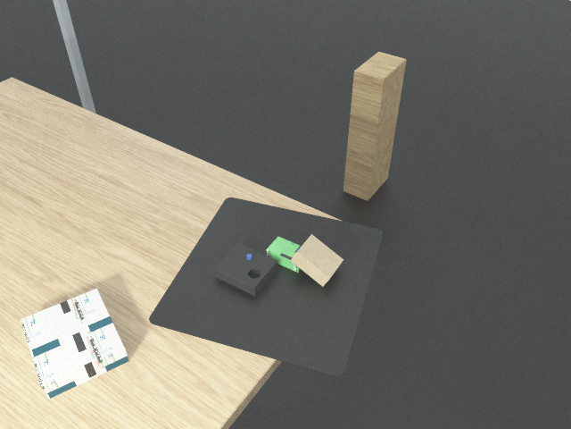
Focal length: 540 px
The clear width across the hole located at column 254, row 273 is 1 in.
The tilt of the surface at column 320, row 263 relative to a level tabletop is 24 degrees.
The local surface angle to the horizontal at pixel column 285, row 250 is 0 degrees.
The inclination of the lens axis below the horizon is 41 degrees.
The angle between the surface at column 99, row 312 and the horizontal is 0 degrees.
